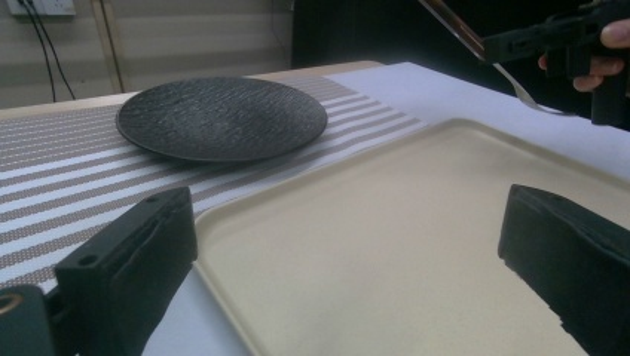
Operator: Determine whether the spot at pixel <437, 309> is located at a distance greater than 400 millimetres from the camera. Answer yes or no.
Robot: No
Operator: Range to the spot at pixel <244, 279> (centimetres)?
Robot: Approx. 19.3 centimetres
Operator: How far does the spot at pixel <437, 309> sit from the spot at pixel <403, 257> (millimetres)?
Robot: Approx. 41 millimetres
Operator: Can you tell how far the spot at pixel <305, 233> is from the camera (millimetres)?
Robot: Approx. 230 millimetres
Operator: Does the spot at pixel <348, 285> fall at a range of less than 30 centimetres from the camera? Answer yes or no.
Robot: Yes
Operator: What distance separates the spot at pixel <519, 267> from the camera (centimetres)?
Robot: Approx. 8.2 centimetres
